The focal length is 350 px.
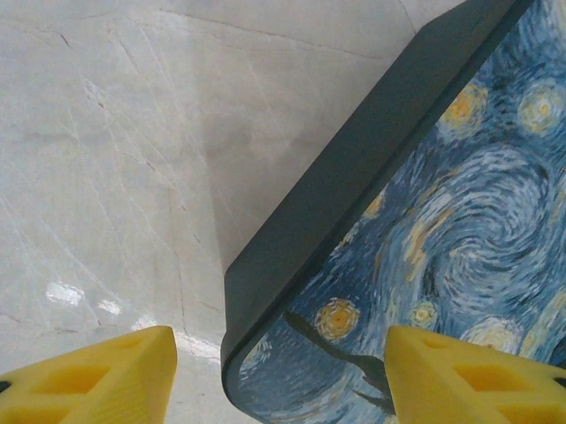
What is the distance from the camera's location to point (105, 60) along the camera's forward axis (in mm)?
146

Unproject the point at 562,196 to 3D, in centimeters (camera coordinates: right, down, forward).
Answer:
(8.9, -0.5, 10.7)

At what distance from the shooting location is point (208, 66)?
0.15 meters

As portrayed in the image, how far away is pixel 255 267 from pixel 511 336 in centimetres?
9.0

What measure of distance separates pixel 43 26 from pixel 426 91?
0.15m

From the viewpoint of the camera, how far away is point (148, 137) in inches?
6.07

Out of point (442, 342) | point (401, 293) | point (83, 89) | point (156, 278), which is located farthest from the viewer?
point (156, 278)

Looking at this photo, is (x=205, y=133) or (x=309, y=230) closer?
(x=309, y=230)

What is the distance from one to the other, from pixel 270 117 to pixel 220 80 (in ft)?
0.09

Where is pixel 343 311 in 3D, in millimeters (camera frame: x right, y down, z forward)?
(19, 28, 99)

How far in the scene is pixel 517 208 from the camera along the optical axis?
104mm

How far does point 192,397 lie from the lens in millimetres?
183

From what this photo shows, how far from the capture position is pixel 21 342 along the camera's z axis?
16.2 cm

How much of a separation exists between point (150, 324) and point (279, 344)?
0.10 metres

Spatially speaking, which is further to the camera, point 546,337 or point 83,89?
point 83,89

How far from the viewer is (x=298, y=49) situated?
0.517 feet

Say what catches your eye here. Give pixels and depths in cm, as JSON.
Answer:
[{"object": "blue swirl-printed box", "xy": [442, 222], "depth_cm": 10.0}]

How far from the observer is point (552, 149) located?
10.3 centimetres
